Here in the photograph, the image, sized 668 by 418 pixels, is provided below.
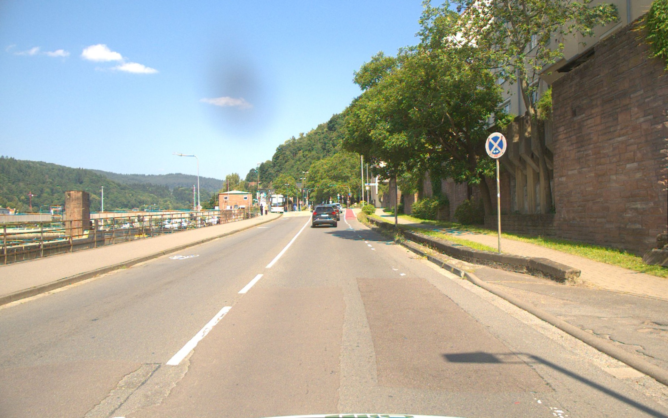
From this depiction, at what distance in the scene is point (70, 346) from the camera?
651 cm

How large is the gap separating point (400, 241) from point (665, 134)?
461 inches

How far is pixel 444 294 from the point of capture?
32.2ft

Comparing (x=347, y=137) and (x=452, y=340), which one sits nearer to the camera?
(x=452, y=340)

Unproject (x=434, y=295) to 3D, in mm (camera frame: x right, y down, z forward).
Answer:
(1651, 1493, 9811)

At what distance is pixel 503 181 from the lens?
1055 inches

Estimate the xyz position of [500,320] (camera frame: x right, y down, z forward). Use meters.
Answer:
(2.20, 1.49, 7.67)

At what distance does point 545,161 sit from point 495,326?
14.9 meters

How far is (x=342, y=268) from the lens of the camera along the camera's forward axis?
548 inches

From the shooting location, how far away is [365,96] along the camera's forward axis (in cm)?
2728

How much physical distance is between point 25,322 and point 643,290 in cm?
979

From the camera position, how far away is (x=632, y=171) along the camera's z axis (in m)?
14.1

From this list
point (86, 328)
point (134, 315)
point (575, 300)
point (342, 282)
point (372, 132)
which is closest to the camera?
point (86, 328)

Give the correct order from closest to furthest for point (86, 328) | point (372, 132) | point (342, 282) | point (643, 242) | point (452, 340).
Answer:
point (452, 340) → point (86, 328) → point (342, 282) → point (643, 242) → point (372, 132)

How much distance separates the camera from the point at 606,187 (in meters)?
15.4

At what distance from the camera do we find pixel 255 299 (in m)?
9.24

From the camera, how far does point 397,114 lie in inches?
886

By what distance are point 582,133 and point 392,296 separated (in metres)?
10.2

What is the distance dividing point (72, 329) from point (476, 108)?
2023cm

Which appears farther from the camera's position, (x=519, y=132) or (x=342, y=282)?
(x=519, y=132)

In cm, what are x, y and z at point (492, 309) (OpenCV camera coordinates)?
(234, 151, 860)

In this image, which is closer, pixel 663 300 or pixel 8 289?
pixel 663 300

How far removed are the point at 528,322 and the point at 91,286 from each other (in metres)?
9.56
